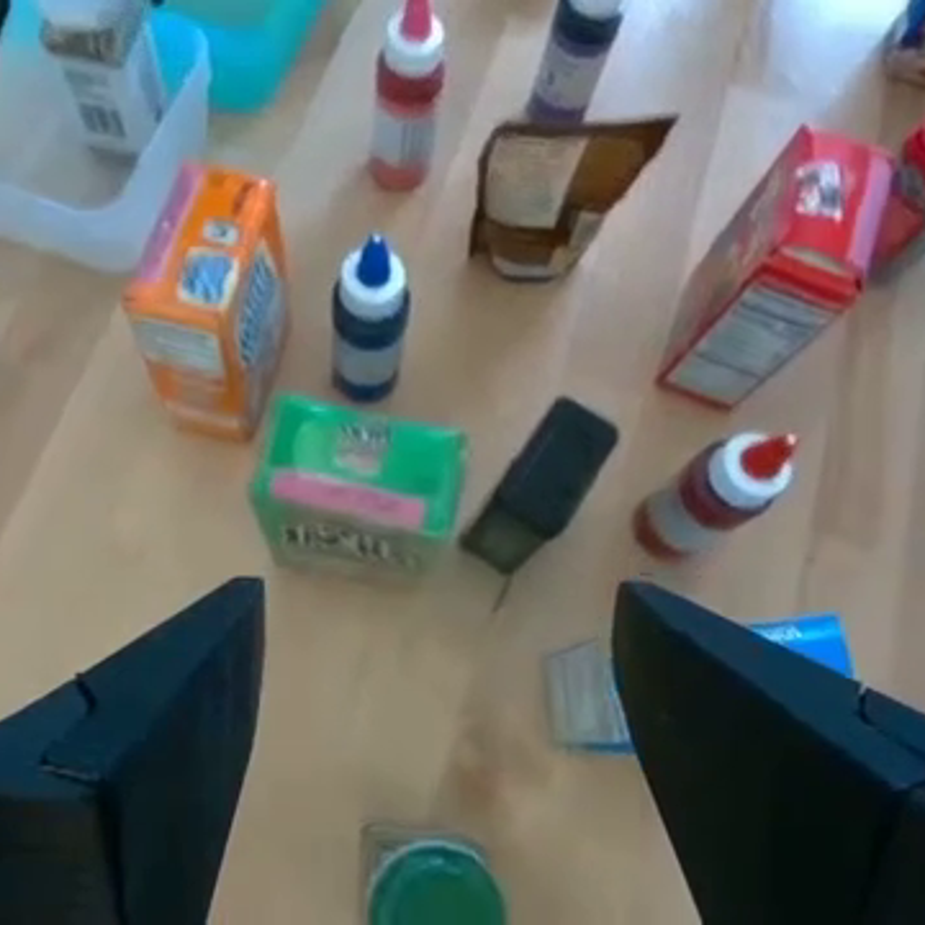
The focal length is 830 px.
[request] After a 40 cm push forward along its pointing axis, is the end effector still shy of the green packet seen at 361,474?
Options: Yes | No
[reply] No
[request] How far forward is the green-lidded jar seen at 435,887, measured from the fingertips along where the gripper points?
Options: 5.2 cm | 10.3 cm
[reply] 10.3 cm
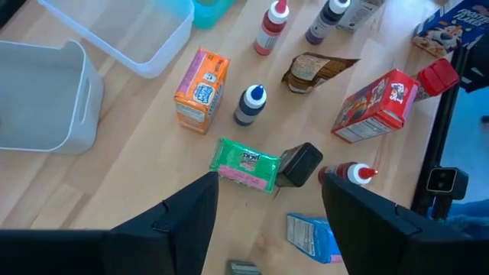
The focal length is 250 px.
[request] After a 40 cm push forward along its pointing axis, is the end effector still shy of the white bin seen at 51,88?
Options: No | Yes
[reply] No
[request] How far forward is the green packet seen at 245,165, measured from the fingertips along where the gripper points?
Options: 14.2 cm | 31.0 cm | 67.6 cm | 147.6 cm
[reply] 14.2 cm
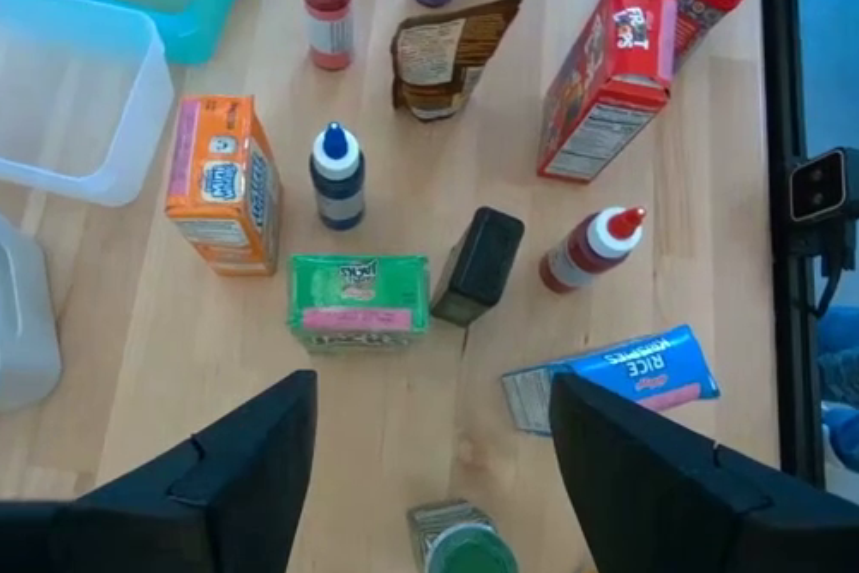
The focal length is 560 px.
[request] After a 10 cm push forward along its pointing axis, is the end effector still shy of the green packet seen at 359,295?
Options: Yes | No
[reply] Yes
[request] How far forward is the green-lidded jar seen at 465,558, measured from the fingertips along where the gripper points?
Options: 5.6 cm | 22.5 cm | 2.8 cm | 11.2 cm
[reply] 11.2 cm
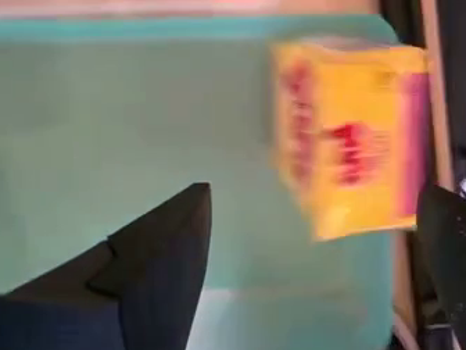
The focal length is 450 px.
[request] After a 6 cm push forward along its pointing axis, is the end effector still shy of the teal tray seen at 33,125?
Options: Yes | No
[reply] Yes
